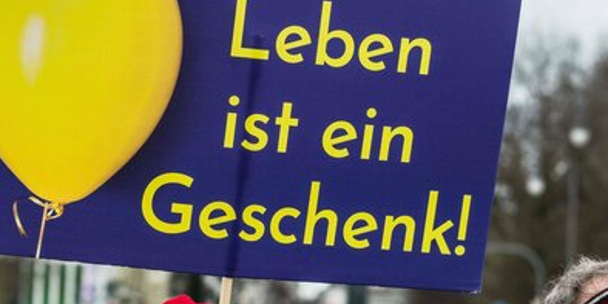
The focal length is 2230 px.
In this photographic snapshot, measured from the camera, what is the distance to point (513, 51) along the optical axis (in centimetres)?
517

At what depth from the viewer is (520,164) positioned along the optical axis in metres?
65.7

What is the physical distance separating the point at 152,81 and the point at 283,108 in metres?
0.31

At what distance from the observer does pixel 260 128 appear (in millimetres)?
5086

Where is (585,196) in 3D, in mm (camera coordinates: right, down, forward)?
(7730, 1230, 61447)

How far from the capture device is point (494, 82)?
5.19 meters

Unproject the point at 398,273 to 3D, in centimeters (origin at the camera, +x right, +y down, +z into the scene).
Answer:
(22, 28, 511)

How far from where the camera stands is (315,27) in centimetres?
515

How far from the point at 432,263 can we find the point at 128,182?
72cm

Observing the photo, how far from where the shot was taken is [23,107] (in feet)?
16.6

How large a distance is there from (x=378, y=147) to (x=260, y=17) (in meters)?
0.41

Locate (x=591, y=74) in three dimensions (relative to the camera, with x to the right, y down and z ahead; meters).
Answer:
(8.09, -2.17, 62.99)

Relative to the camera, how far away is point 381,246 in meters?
5.13

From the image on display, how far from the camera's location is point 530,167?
216 ft

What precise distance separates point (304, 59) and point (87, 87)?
19.9 inches

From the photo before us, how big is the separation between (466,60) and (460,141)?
0.19m

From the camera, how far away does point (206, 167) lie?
200 inches

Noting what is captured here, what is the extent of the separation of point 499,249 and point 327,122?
6010 centimetres
